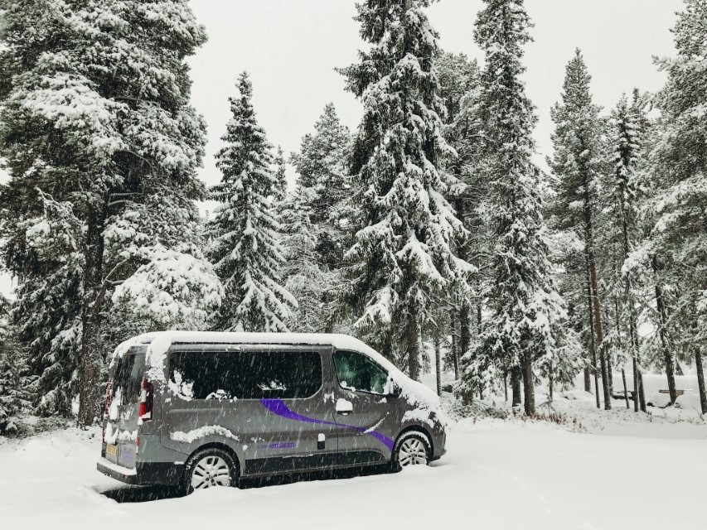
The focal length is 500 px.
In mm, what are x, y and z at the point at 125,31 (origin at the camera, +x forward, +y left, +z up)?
(14219, 6476, 6653)

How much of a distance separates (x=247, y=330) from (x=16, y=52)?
12.5m

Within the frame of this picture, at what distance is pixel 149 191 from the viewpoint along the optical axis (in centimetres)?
1564

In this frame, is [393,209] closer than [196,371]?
No

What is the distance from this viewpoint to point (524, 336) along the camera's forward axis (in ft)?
61.7

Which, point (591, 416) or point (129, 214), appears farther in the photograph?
point (591, 416)

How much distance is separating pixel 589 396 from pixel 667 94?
29.3 metres

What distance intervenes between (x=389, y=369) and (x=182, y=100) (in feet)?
38.4

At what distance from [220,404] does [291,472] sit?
4.89ft

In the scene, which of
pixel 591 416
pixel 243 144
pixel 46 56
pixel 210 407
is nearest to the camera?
pixel 210 407

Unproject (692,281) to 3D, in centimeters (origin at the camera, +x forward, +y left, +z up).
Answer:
(1655, -1121, -56)

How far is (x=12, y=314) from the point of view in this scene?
774 inches

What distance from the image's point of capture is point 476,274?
24484 millimetres

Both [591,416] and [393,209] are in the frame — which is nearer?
[393,209]

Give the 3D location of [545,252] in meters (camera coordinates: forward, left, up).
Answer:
(19.97, -7.67, 0.51)

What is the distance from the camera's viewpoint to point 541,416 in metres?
18.4

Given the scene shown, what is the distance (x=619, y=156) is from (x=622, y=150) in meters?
0.40

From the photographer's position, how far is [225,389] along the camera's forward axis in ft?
23.4

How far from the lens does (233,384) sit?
7188mm

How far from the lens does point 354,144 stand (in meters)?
17.6

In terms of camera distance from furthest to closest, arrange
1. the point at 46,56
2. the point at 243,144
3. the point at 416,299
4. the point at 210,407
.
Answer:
the point at 243,144
the point at 416,299
the point at 46,56
the point at 210,407

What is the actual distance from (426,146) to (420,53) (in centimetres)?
307

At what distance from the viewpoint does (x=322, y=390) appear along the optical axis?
25.5 feet
